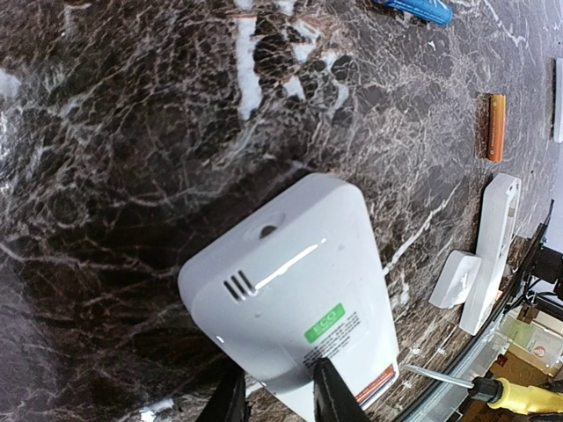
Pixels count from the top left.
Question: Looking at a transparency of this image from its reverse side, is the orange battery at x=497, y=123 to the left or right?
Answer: Left.

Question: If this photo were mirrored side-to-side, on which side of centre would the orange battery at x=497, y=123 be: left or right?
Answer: Left.

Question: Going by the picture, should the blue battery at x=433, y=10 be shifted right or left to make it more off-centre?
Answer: Right.

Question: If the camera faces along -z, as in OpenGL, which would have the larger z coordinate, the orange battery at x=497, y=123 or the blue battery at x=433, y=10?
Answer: The blue battery.

